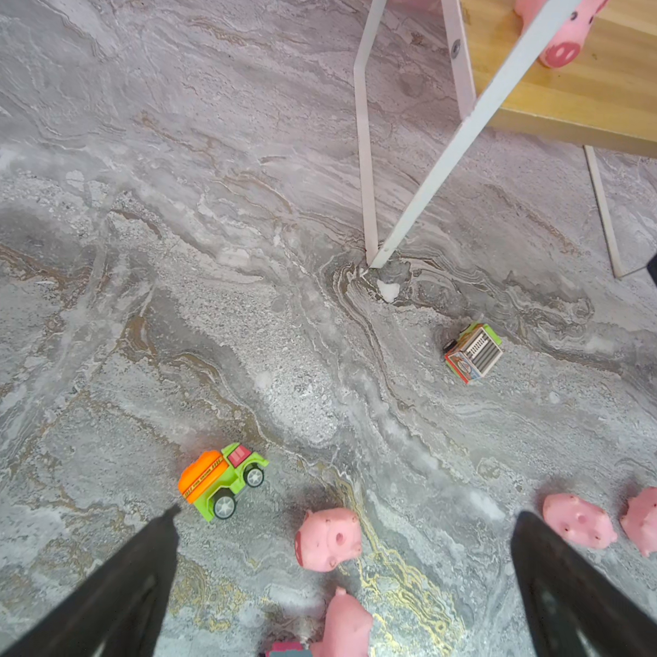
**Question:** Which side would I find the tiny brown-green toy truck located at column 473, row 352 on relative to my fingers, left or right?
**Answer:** right

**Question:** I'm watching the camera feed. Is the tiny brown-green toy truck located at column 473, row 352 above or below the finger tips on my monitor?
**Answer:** above

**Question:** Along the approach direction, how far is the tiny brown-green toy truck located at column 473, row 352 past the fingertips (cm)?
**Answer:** roughly 18.0 cm

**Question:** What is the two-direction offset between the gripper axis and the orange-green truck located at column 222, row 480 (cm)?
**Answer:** left 7.5 cm, then down 9.4 cm

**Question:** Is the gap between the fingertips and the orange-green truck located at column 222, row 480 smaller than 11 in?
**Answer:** yes

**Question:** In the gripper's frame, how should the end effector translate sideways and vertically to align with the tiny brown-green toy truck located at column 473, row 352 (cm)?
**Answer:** right 9.9 cm, then down 5.9 cm

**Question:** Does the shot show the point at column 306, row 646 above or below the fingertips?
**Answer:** below

